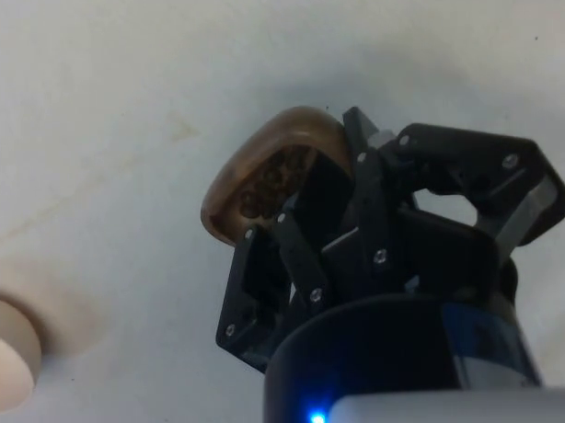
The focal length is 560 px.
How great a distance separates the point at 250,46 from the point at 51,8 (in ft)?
0.403

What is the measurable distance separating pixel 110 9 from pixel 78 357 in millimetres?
329

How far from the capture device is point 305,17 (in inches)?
13.14

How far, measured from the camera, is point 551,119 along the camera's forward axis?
1.164 feet

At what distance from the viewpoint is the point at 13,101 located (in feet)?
1.257

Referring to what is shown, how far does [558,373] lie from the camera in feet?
1.576

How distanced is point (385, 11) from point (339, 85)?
0.169 feet

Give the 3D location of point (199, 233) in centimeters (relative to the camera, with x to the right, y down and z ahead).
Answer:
(-6.4, 1.7, 43.1)

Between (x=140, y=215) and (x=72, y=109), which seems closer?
(x=72, y=109)

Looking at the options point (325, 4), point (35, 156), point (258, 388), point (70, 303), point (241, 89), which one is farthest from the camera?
point (258, 388)

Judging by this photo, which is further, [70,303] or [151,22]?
[70,303]

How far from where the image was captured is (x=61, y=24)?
35.0cm

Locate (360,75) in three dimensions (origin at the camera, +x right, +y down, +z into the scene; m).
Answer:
(0.048, -0.084, 0.350)

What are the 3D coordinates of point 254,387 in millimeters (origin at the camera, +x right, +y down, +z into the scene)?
(-26, 167, 528)

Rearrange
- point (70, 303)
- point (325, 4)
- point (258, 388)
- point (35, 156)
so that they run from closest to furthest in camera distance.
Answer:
point (325, 4), point (35, 156), point (70, 303), point (258, 388)

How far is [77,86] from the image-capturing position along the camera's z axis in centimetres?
37.3

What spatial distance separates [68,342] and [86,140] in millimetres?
217

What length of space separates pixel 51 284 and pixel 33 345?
0.053 m

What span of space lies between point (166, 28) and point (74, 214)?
0.169 metres

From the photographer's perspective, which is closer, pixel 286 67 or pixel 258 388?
pixel 286 67

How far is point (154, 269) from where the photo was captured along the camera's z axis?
457 millimetres

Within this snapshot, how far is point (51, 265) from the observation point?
46.4cm

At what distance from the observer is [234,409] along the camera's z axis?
0.549 m
